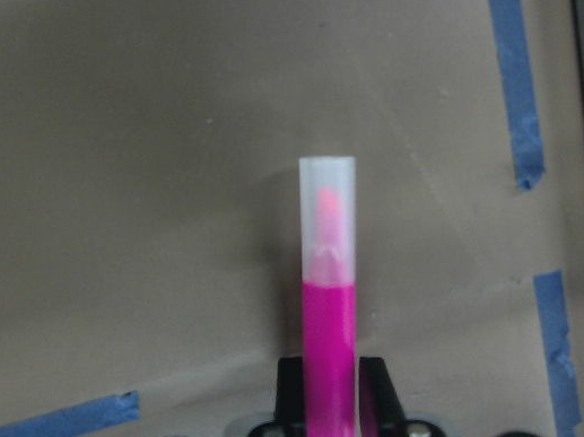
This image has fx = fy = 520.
Depth of the surface at column 139, row 289 from the viewer? [centimeters] Roughly is fine. It's roughly 16 centimetres from the lens.
Report the point-to-point distance between the pen @ column 328, row 325 and the surface at column 174, row 268. [centimeters] Roughly is fine. That's roughly 5 centimetres.
At what distance from the camera does the pen @ column 328, row 325 appear? [centimeters] Roughly is fine. About 15 centimetres.
Does the surface at column 227, row 243 sit beyond the 11 centimetres mark from the camera? Return a boolean. True
Compute the depth of the surface at column 416, row 313 in camera coordinates. [centimeters] Roughly is fine. The camera is 17 centimetres from the surface at column 416, row 313.
Estimate the camera's range to the surface at column 104, row 228. [centimeters] Roughly is fine. About 15 centimetres from the camera.
